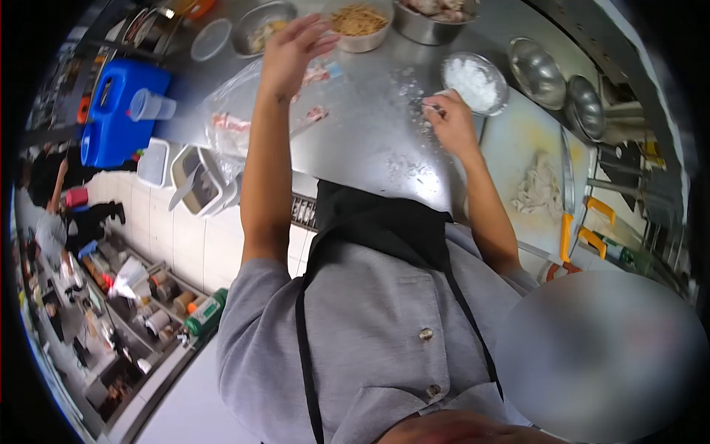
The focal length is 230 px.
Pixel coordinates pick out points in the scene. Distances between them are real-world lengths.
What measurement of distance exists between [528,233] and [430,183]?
28.6 centimetres

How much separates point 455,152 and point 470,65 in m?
0.239

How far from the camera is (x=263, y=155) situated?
27.5cm

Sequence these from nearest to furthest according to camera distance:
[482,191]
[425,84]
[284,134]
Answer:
1. [284,134]
2. [482,191]
3. [425,84]

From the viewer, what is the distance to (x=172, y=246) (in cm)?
149.0

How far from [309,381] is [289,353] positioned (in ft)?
0.112

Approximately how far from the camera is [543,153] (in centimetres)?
39.3

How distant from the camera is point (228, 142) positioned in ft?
1.464

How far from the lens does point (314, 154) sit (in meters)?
0.471

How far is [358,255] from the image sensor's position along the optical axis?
27.9 cm

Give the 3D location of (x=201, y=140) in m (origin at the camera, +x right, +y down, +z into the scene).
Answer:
(-0.403, -0.224, 0.447)

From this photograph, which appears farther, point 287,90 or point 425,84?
point 425,84

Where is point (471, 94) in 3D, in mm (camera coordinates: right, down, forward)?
(248, -295, 393)

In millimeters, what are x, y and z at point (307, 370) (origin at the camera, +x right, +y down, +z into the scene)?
(-45, 122, 164)

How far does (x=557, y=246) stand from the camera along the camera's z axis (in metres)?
0.458

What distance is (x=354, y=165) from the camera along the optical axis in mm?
463

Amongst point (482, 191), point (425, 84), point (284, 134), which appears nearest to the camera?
point (284, 134)

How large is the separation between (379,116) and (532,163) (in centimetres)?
37.7

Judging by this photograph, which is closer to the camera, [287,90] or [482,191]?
[287,90]

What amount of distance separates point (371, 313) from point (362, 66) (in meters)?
0.474

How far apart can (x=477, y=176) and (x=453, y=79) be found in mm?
230

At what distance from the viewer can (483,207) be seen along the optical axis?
0.340 meters

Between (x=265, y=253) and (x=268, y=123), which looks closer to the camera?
(x=268, y=123)
